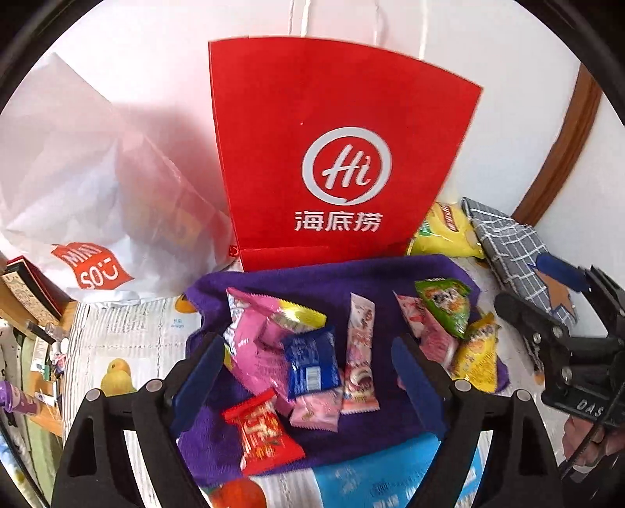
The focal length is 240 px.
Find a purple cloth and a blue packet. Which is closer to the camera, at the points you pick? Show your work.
Purple cloth: at (211, 450), depth ≈ 15.1 cm
Blue packet: at (311, 357), depth ≈ 19.6 cm
Comparison: 15.1 < 19.6
Closer: purple cloth
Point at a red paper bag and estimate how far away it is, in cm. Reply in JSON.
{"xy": [339, 140], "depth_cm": 17.7}
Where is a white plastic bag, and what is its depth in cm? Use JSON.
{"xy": [163, 235], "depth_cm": 19.9}
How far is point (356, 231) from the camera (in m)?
0.27
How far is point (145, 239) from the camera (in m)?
0.18
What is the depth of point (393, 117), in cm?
16.0
